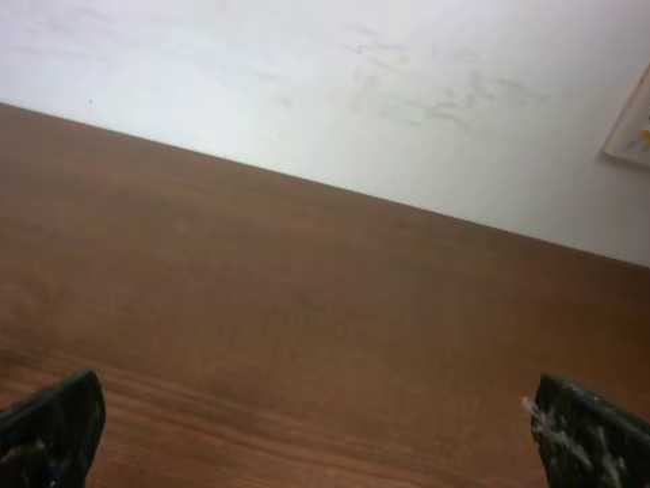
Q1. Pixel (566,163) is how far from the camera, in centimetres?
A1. Around 58.4 centimetres.

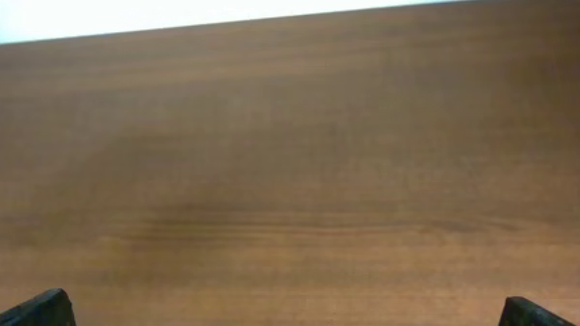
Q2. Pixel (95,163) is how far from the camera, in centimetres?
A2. Around 61.0 centimetres.

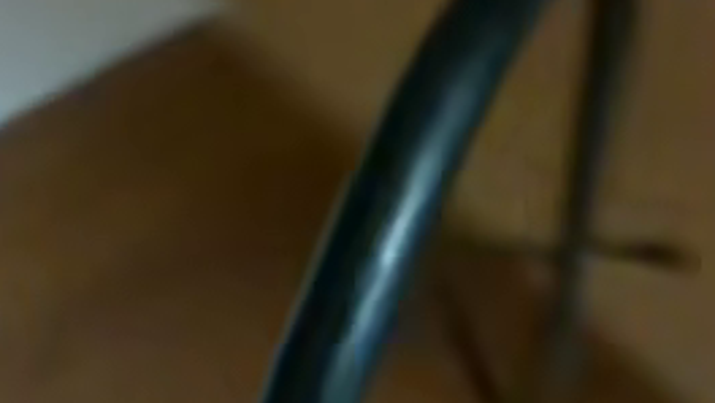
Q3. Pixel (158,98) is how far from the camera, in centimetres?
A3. Around 65.9 centimetres.

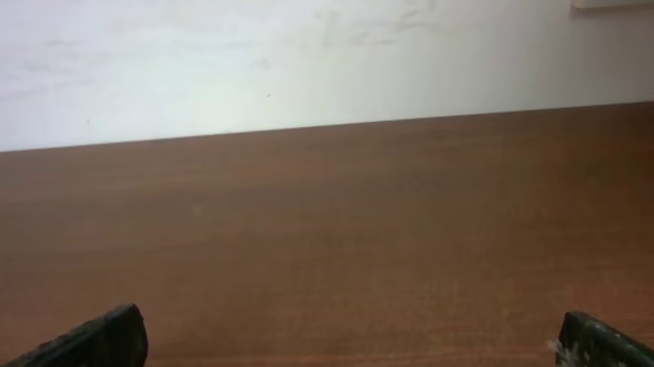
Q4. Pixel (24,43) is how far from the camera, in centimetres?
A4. Around 57.4 centimetres.

